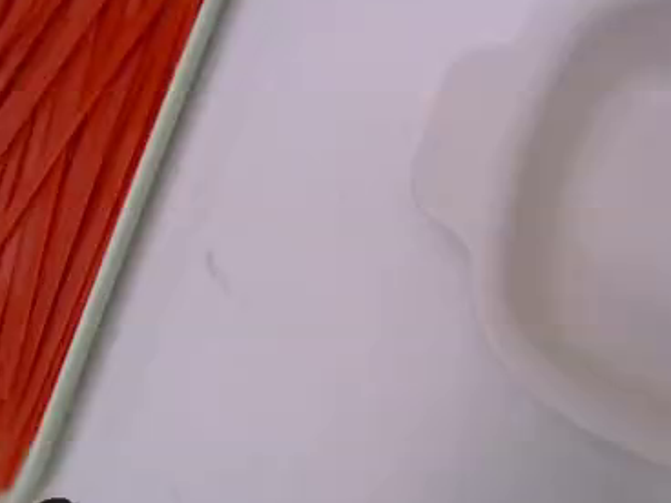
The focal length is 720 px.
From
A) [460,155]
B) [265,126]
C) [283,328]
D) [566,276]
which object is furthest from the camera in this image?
[265,126]

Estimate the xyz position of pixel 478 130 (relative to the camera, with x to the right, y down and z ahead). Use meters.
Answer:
(0.042, -0.035, 0.207)

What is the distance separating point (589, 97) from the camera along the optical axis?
0.226 metres

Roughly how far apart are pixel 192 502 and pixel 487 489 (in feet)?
0.339

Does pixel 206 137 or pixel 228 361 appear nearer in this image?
pixel 228 361

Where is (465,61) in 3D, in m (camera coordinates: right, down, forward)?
(0.039, -0.057, 0.213)

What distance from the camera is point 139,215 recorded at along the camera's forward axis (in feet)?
0.936

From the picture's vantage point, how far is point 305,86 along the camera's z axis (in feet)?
0.907

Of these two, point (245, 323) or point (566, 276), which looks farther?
point (245, 323)

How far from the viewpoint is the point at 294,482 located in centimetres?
24.4

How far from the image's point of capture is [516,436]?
0.735ft

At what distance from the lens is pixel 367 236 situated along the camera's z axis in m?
0.255

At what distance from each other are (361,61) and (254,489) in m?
0.160

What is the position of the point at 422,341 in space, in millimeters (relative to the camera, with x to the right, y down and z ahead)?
(30, 31, 241)

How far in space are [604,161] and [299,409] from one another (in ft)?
0.439

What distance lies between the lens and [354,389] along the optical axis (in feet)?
0.802

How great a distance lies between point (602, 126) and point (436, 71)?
0.211 feet

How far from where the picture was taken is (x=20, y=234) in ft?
0.946

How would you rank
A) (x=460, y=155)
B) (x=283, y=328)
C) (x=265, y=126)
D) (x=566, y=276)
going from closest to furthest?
1. (x=460, y=155)
2. (x=566, y=276)
3. (x=283, y=328)
4. (x=265, y=126)

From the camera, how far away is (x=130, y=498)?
262 mm

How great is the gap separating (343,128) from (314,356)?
8.4 cm

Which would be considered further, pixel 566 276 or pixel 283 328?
pixel 283 328

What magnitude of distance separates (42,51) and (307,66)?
0.360 feet
